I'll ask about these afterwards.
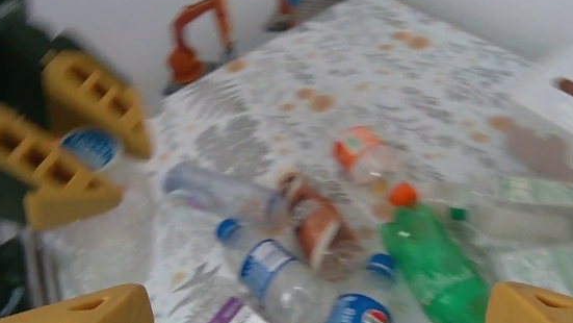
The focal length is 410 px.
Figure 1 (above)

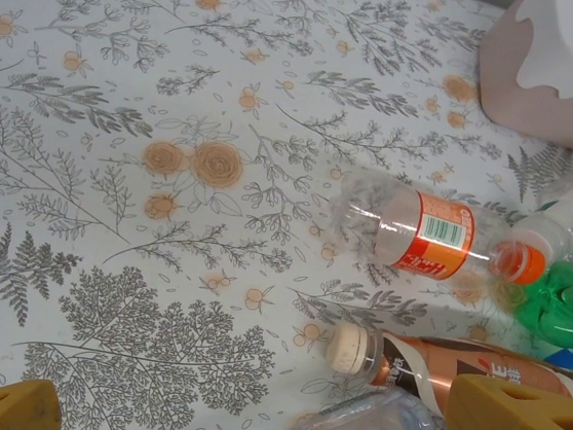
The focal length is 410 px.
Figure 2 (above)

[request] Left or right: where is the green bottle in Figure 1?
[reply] right
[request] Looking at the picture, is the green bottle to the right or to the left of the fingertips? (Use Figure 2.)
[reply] right
